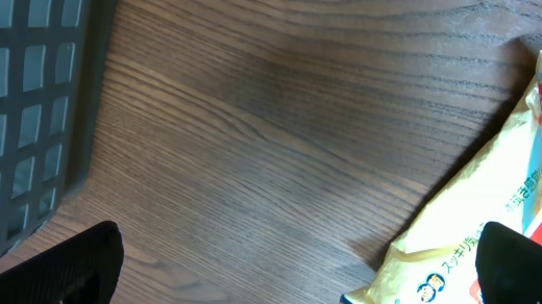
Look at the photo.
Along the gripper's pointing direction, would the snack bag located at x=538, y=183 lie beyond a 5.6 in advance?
Nope

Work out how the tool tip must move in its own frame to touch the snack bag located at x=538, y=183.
Right: 5.3 in, down: 1.6 in and forward: 3.2 in

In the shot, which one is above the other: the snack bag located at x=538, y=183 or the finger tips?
The snack bag located at x=538, y=183

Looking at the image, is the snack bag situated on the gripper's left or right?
Right

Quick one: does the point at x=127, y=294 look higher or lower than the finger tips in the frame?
Lower

